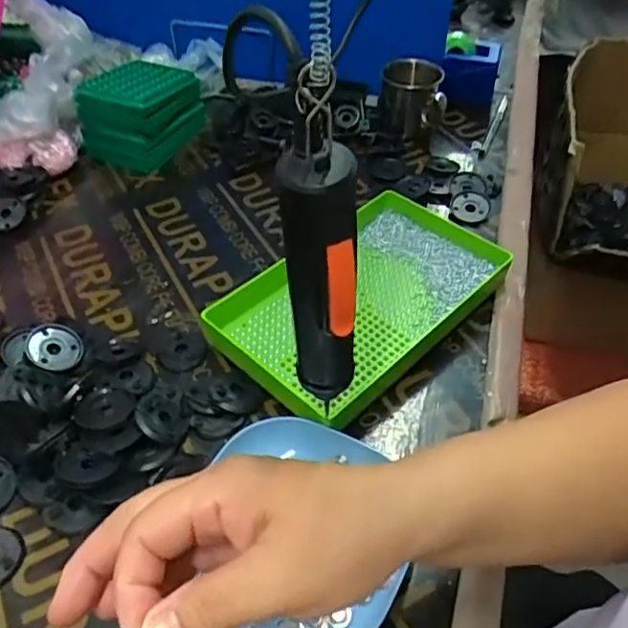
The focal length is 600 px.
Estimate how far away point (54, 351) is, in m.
0.49
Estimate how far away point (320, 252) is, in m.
0.26
